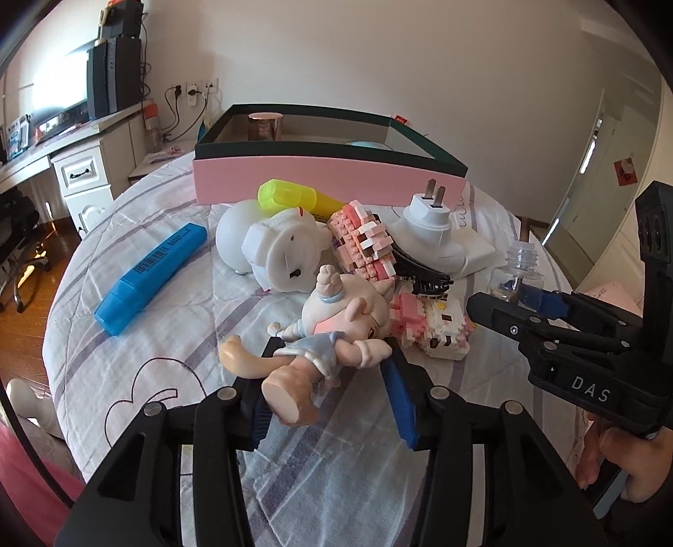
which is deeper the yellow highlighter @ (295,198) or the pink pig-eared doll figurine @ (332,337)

The yellow highlighter.

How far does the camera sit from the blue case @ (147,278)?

Close to 13.0 cm.

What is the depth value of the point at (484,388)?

12.4 cm or so.

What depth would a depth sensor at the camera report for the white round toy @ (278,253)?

I'd estimate 12.6 cm.

